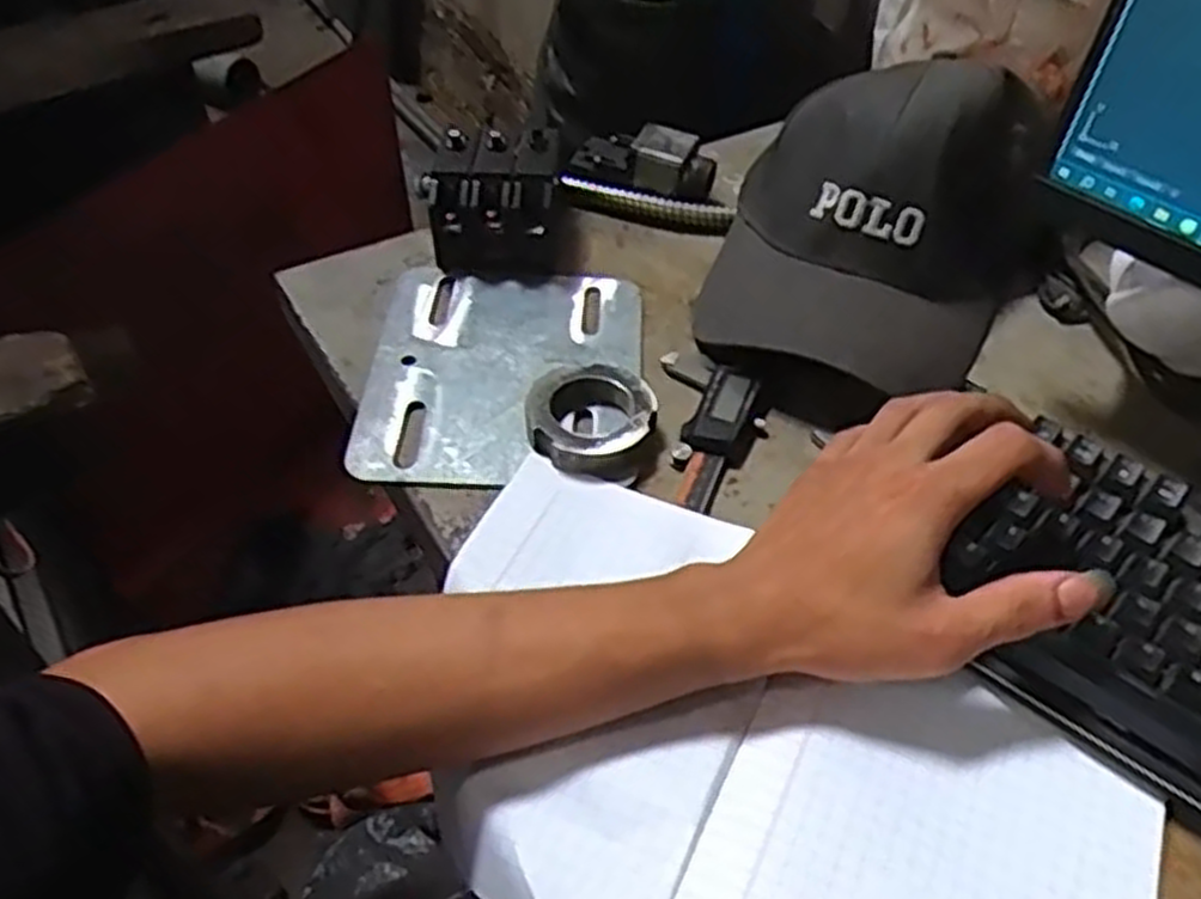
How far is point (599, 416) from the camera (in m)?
0.483
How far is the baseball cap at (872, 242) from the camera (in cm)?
54.1
